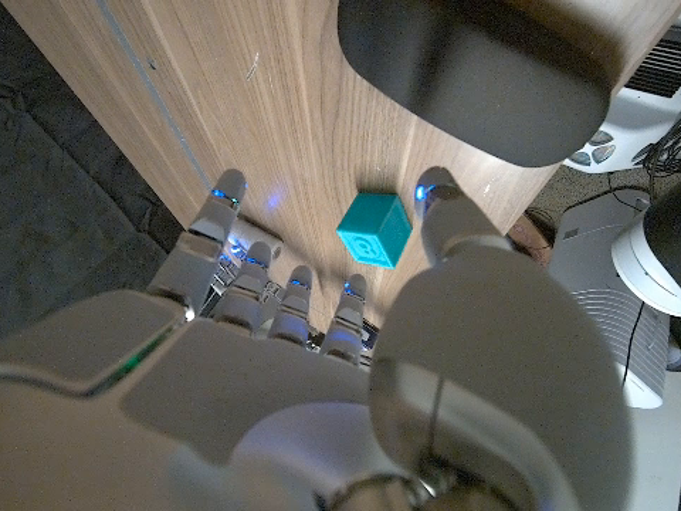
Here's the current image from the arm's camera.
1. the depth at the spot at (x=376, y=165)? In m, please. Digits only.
0.317
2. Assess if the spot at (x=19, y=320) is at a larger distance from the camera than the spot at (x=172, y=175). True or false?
True.
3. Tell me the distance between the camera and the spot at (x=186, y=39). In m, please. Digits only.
0.320
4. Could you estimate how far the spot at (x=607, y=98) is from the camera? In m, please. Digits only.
0.164
